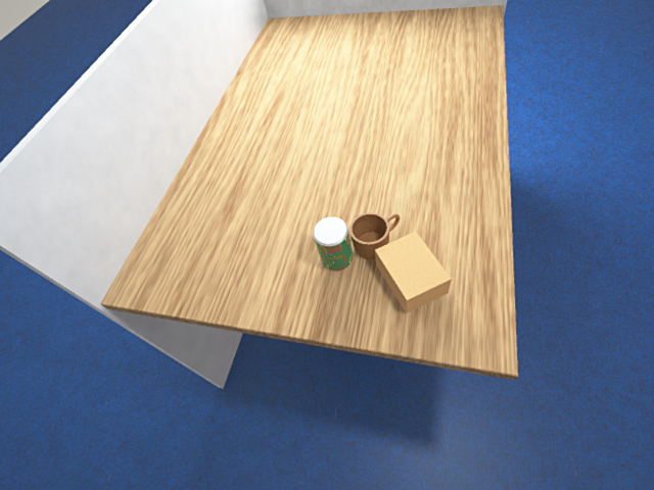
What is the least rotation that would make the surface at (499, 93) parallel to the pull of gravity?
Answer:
90°
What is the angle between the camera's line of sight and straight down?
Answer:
35°
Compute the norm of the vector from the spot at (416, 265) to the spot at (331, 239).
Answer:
17.8 cm
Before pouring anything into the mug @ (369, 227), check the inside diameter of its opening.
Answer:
7.6 cm
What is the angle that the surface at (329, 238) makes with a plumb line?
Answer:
88°
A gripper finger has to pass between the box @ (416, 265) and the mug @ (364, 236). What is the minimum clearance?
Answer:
0.9 cm
